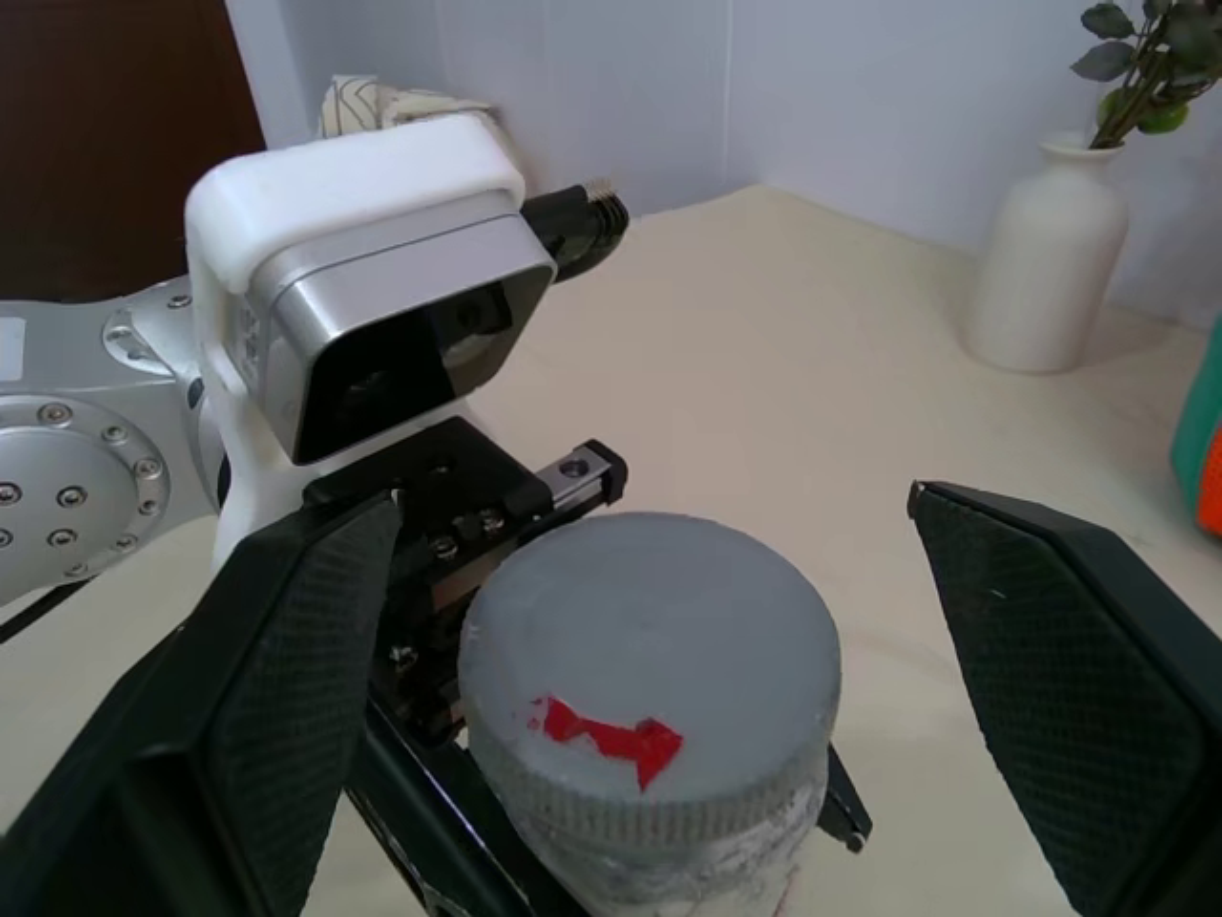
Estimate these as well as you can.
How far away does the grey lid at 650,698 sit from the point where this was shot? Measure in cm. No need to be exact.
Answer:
9cm
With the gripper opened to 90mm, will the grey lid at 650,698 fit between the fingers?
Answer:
yes
